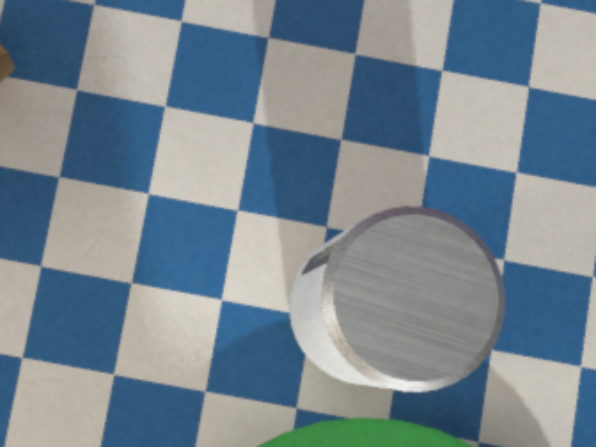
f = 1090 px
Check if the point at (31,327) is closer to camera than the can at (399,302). Nope.
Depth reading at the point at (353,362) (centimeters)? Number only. 43.7
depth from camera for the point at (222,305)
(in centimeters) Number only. 54.0
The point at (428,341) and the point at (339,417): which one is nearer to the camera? point at (428,341)
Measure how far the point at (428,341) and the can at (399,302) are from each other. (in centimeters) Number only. 1.9
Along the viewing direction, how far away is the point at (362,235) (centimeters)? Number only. 44.1
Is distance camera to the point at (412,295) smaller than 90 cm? Yep.
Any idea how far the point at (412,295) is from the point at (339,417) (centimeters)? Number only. 12.3
